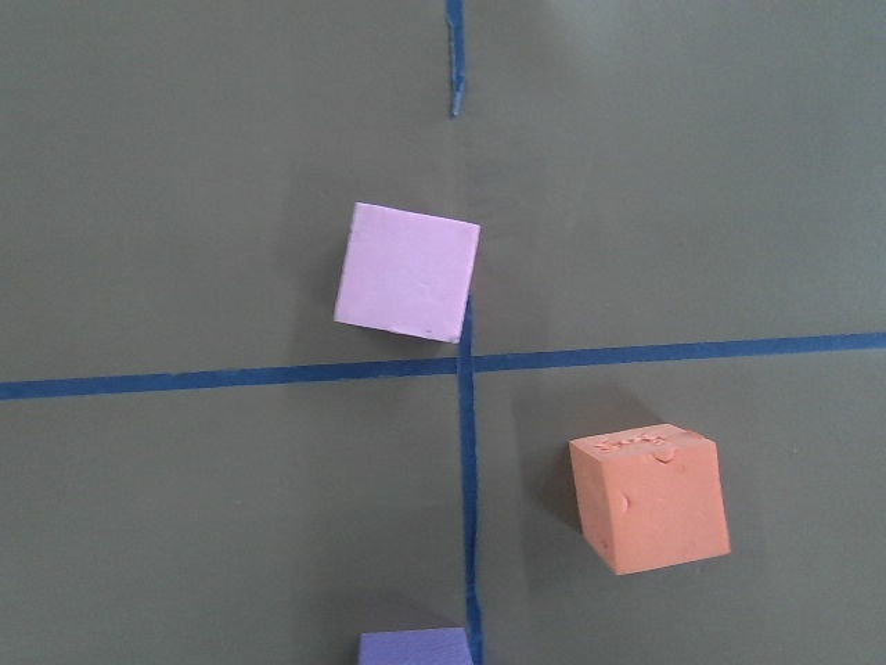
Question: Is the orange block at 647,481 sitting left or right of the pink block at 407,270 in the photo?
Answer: Right

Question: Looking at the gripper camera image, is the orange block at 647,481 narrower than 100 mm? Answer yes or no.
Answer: Yes

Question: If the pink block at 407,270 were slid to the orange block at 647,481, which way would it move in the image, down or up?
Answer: Down

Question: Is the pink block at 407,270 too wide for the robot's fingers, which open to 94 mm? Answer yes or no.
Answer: No

